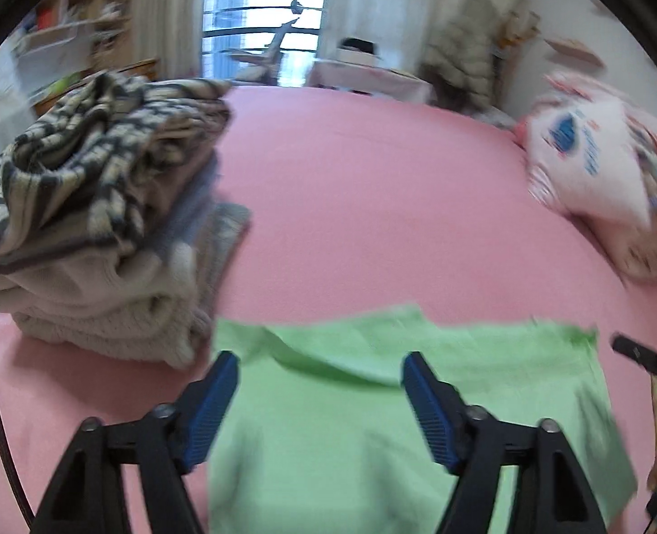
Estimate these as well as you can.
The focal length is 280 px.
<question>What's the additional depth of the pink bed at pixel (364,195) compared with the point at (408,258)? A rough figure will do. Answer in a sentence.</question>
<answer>Along the optical axis, the pink bed at pixel (364,195) is offset behind the point at (408,258) by 8 centimetres.</answer>
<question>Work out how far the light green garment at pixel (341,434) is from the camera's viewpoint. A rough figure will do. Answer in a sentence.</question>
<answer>The depth of the light green garment at pixel (341,434) is 15 centimetres.</answer>
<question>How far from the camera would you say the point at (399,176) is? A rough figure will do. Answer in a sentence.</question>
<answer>The depth of the point at (399,176) is 44 centimetres.</answer>
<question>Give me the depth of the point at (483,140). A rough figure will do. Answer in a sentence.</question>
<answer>The point at (483,140) has a depth from the camera of 85 centimetres.</answer>
